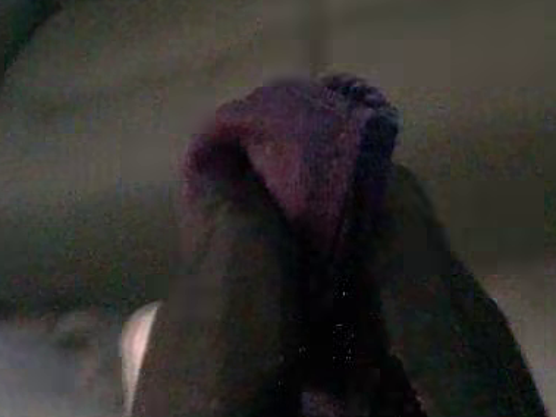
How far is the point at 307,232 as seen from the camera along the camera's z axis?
7.0cm

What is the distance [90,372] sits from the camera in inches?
39.82

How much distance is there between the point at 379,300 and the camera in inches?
2.46

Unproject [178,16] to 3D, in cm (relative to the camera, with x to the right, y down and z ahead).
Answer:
(-13.2, -25.2, 75.9)

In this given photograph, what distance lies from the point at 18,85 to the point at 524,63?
2.152 ft

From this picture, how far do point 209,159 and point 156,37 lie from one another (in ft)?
2.37

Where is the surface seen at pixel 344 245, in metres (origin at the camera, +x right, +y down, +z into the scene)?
(0.007, 0.004, 0.068)

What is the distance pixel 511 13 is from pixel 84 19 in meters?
0.60

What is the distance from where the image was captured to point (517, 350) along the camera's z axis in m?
0.07

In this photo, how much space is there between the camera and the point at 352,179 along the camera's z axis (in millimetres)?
66

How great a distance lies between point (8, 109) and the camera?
0.78 m

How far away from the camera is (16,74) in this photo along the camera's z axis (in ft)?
2.71

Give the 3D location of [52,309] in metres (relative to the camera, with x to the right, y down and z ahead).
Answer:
(-0.341, 0.150, 0.901)

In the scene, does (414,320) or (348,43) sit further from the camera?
(348,43)

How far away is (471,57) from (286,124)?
498mm

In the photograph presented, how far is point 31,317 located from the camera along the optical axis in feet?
3.10

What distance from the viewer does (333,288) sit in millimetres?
71

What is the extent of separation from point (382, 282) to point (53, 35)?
0.89 m

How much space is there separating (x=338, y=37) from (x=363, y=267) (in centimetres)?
56.9
